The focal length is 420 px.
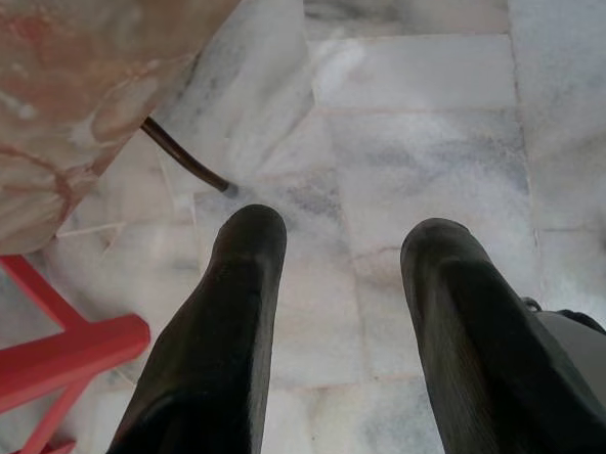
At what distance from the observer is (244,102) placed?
0.714m

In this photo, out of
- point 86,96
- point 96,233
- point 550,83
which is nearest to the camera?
point 86,96

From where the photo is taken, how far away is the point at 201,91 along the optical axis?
73.5 cm

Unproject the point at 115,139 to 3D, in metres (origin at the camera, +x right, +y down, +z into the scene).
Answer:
(-0.225, -0.105, 0.497)

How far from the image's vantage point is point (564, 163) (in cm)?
58.9

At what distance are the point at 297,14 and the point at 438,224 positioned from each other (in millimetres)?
690

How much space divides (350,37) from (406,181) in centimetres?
25.5

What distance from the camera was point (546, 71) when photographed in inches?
23.42

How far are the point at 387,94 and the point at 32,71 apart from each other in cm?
47.6

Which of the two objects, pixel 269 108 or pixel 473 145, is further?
pixel 269 108

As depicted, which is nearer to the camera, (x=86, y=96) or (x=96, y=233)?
(x=86, y=96)

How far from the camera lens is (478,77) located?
61.8 centimetres

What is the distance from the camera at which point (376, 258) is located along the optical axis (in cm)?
65.9

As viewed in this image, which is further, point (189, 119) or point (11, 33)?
point (189, 119)

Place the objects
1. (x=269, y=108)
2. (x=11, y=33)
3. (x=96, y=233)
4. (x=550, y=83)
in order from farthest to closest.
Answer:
(x=96, y=233) → (x=269, y=108) → (x=550, y=83) → (x=11, y=33)

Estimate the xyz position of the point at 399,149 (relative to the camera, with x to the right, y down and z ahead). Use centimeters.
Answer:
(15.3, -12.2, 64.9)

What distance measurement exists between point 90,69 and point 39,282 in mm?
472

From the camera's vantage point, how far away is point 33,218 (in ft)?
1.645

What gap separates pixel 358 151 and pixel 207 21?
30.5 cm

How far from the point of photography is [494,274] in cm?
7.4

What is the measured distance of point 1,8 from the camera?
1.038 ft

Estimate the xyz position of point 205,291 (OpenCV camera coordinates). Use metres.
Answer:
(-0.016, 0.011, 0.069)

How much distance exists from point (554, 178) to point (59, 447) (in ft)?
3.223
